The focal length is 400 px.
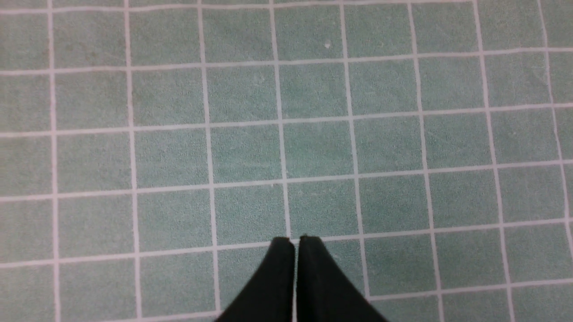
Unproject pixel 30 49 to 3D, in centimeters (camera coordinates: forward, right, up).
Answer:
(25.4, -16.2, 7.3)

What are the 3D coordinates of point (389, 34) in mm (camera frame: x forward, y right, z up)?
(277, 69, 90)

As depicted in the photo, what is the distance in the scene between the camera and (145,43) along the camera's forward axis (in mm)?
261

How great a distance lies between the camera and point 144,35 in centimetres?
26.1

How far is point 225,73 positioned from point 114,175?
9.5 centimetres

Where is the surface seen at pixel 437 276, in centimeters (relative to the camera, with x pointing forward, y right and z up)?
(26.5, 9.7, -7.2)

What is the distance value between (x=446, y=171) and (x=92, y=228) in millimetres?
230

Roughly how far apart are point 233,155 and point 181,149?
0.03 meters

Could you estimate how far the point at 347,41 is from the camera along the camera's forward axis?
274 mm

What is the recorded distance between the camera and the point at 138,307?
0.806ft

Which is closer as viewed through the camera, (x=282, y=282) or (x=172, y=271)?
(x=282, y=282)

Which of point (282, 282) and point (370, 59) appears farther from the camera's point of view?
point (370, 59)

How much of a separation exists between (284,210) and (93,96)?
14.0cm

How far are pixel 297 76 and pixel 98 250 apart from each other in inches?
6.51

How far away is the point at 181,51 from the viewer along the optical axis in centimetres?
26.2

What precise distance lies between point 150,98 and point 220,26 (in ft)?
0.21

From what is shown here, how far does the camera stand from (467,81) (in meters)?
0.28

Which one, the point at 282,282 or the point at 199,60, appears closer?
the point at 282,282

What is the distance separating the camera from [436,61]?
0.912 feet

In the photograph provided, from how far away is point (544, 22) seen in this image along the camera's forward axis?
0.29 m

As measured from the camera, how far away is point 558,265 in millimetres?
274
